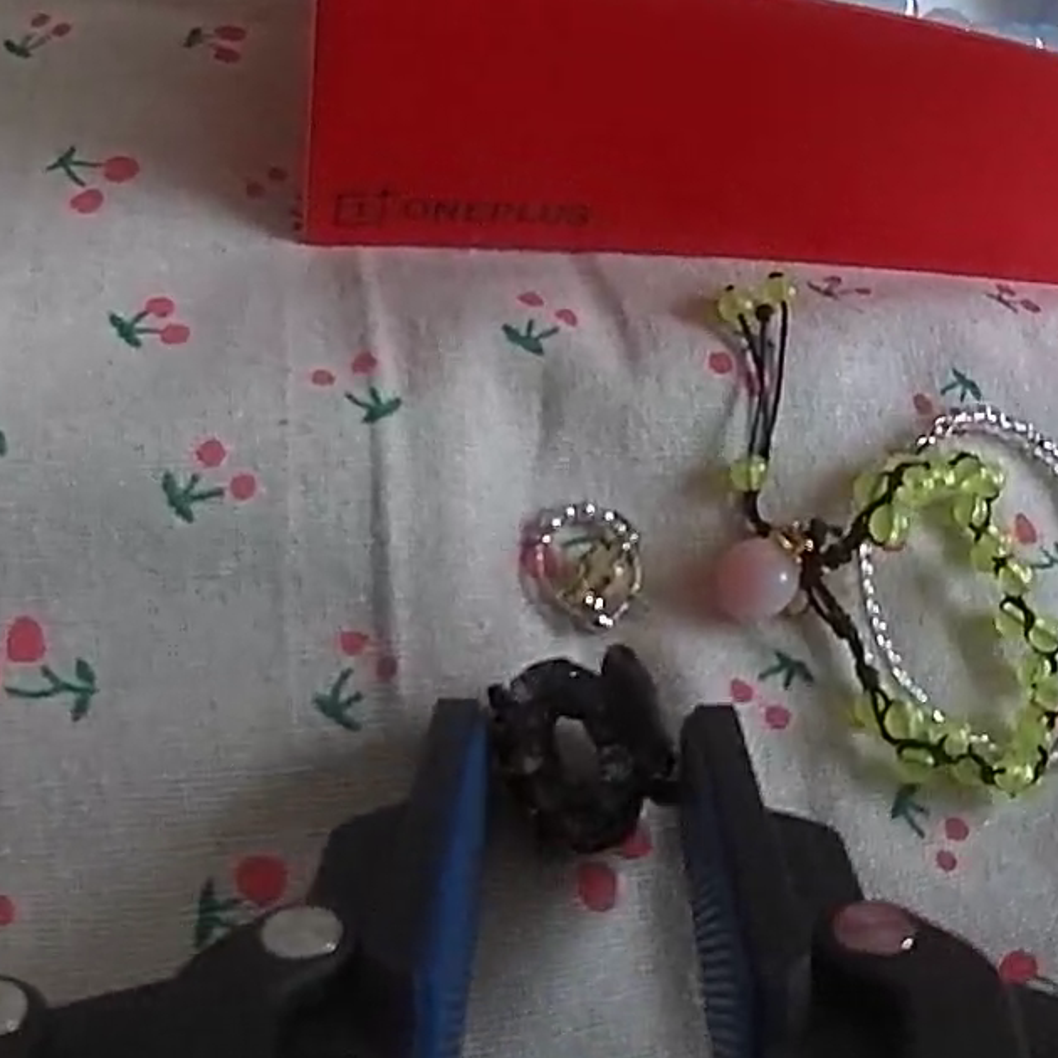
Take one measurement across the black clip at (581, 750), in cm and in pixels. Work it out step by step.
Real span ≈ 2.4 cm
Edges: (554, 658), (611, 848)
Apparent span = √((611 - 554)² + (848 - 658)²) = 198 px
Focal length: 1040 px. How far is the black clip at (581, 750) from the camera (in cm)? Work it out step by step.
Distance from the camera = focal length · real span / apparent span = 1040 · 2.4 / 198 = 12.6 cm
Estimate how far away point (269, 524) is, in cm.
13.1
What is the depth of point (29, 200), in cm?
14.3
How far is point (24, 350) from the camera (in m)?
0.132
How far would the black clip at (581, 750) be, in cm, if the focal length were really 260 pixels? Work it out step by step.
Distance from the camera = focal length · real span / apparent span = 260 · 2.4 / 198 = 3.2 cm
